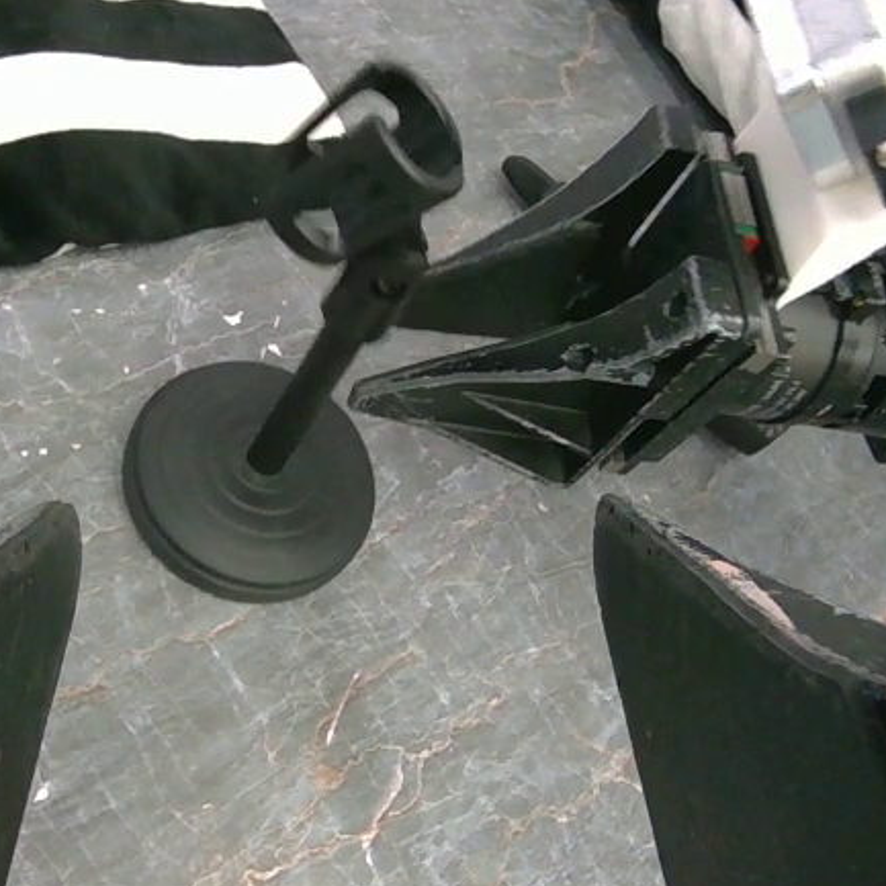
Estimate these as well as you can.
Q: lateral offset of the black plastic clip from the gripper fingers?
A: Right: 12 mm.
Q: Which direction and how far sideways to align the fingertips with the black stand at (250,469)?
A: Left: 37 mm.
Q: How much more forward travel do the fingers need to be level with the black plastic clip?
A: 106 mm.
